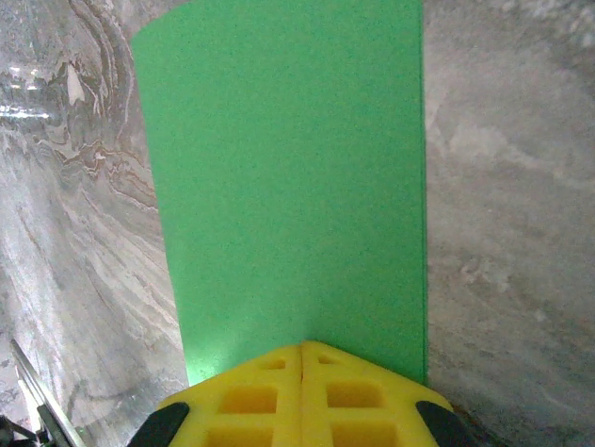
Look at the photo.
Of the spot at pixel 53,91 and the spot at pixel 265,155, the camera is closer to the spot at pixel 265,155.
The difference in camera distance, the spot at pixel 32,342 minus the spot at pixel 441,263, is 14.7 inches.
The distance between the lens and the spot at pixel 157,311 is 6.2 inches.
The camera sees the spot at pixel 482,289 at a depth of 2.4 inches.
The camera sees the spot at pixel 293,342 at a depth of 3.9 inches.
